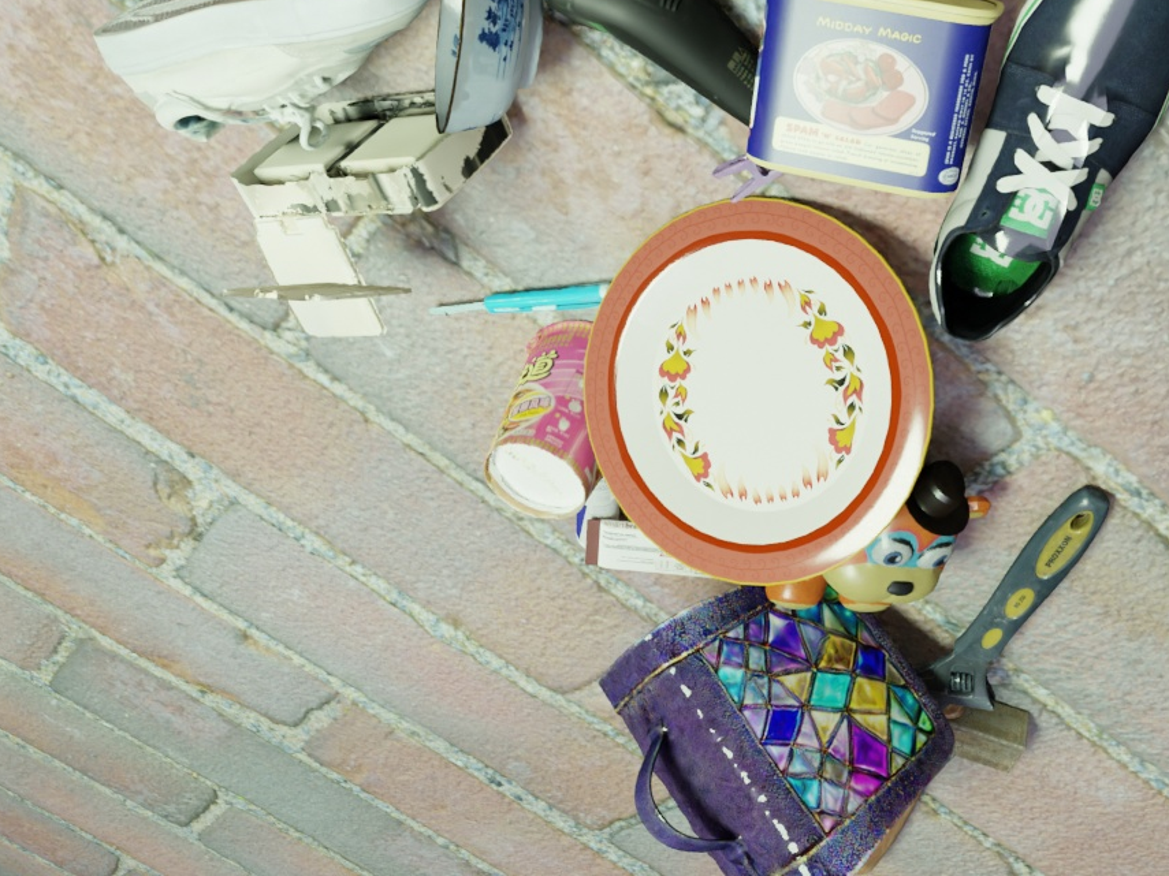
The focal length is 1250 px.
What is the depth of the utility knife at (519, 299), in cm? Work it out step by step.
Edge pixels: (431, 311), (605, 294)
Physical span across the view ≈ 11.7 cm
Apparent span = √((605 - 431)² + (311 - 294)²) = 175 px
Distance = focal length × physical span / apparent span = 1250 × 11.7 / 175 = 83.6 cm
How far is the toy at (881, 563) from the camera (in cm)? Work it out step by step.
Edge pixels: (781, 608), (959, 469)
Physical span across the view ≈ 15.2 cm
Apparent span = √((959 - 781)² + (608 - 469)²) = 226 px
Distance = focal length × physical span / apparent span = 1250 × 15.2 / 226 = 84.1 cm
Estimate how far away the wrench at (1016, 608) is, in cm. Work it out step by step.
Edge pixels: (1084, 486), (952, 704)
Physical span across the view ≈ 18.3 cm
Apparent span = √((1084 - 952)² + (704 - 486)²) = 255 px
Distance = focal length × physical span / apparent span = 1250 × 18.3 / 255 = 89.7 cm
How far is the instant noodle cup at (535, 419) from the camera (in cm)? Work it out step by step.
Edge pixels: (551, 323), (559, 519)
Physical span across the view ≈ 13.1 cm
Apparent span = √((559 - 551)² + (519 - 323)²) = 196 px
Distance = focal length × physical span / apparent span = 1250 × 13.1 / 196 = 83.5 cm
